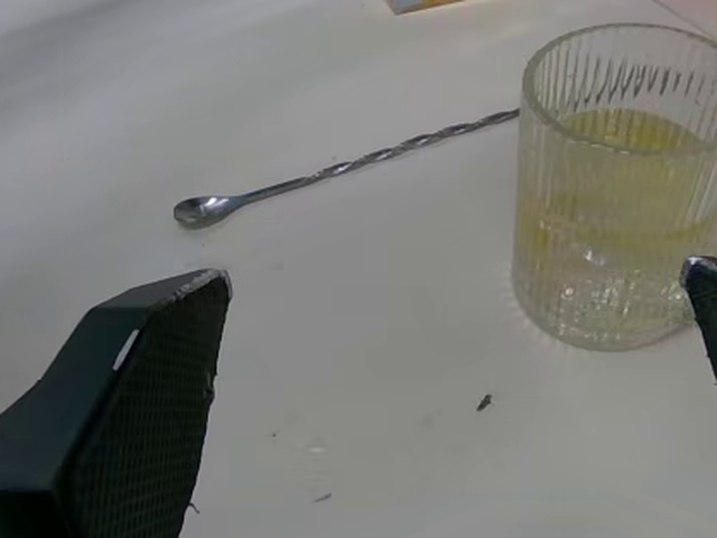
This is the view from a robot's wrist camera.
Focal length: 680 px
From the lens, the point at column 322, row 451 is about 9.0 inches away.
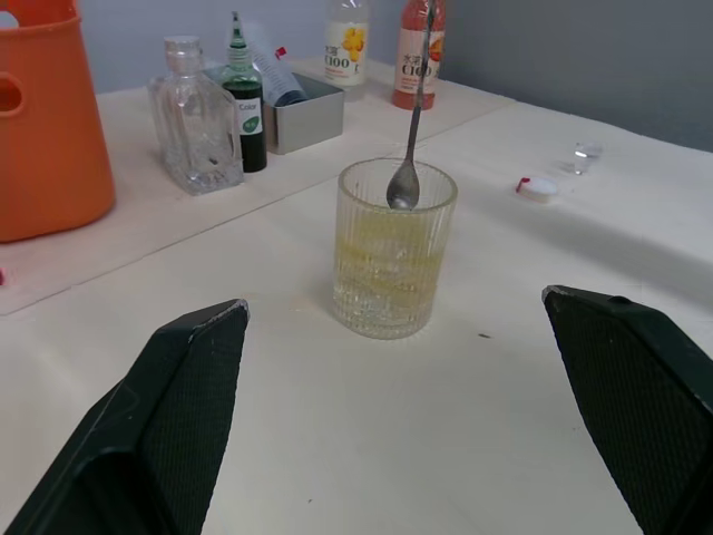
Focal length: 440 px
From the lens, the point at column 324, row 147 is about 20.4 inches away.
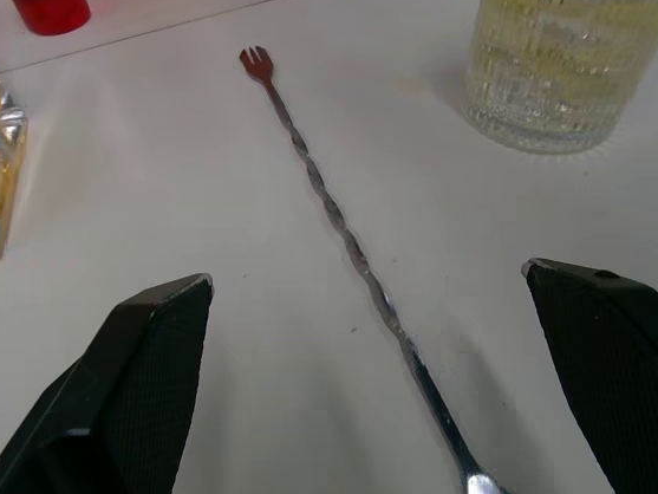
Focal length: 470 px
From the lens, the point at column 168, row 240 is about 6.9 inches away.
